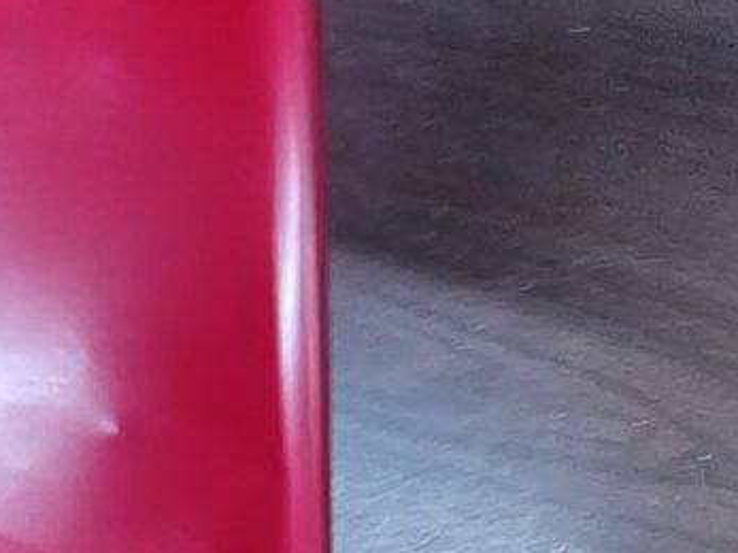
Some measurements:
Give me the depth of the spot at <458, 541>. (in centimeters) 22.3 cm
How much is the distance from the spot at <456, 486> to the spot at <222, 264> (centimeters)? 15.8 cm
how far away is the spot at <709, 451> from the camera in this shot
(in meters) 0.195 m
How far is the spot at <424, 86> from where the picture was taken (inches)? 8.4 in
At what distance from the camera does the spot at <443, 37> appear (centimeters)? 20.9 cm
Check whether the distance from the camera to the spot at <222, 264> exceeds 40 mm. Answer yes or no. yes
